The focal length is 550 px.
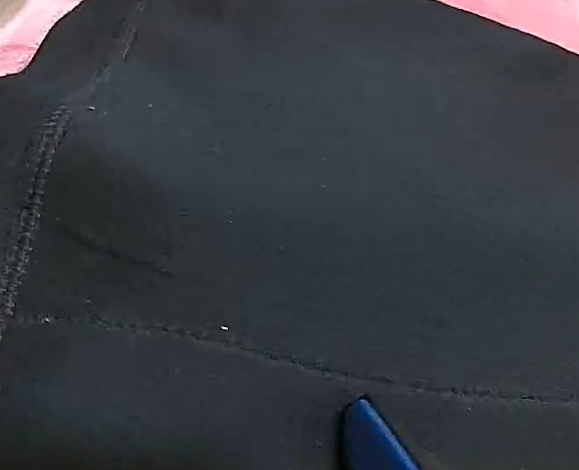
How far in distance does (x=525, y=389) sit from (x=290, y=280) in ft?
0.23

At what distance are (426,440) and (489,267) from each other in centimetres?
5.7

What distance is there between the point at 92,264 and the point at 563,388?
0.424ft

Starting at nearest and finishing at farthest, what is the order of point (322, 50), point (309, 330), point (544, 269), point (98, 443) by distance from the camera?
point (98, 443)
point (309, 330)
point (544, 269)
point (322, 50)

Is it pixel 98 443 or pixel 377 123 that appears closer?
pixel 98 443

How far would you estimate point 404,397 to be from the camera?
12.1 centimetres

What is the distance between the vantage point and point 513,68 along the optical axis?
0.23m

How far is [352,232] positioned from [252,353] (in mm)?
45

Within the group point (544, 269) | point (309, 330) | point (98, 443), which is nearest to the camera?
point (98, 443)

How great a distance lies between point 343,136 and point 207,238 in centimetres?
6.4

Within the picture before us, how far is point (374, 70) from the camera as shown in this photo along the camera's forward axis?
0.20 m

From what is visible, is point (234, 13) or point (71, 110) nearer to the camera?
point (71, 110)

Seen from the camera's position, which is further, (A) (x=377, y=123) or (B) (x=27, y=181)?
(A) (x=377, y=123)

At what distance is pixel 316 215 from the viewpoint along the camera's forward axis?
0.15 meters

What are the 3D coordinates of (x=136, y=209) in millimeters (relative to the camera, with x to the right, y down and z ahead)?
(-38, -6, 133)

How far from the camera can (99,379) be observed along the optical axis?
10.8 cm

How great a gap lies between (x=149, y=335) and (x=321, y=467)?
0.157 ft

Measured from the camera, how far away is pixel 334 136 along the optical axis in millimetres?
172

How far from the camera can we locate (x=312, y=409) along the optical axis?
0.378 ft

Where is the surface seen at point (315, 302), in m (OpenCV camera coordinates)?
(0.006, 0.016, 0.132)

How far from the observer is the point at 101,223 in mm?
129

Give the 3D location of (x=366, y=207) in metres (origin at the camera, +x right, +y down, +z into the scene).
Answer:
(0.022, -0.008, 0.154)

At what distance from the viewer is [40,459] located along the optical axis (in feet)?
0.31
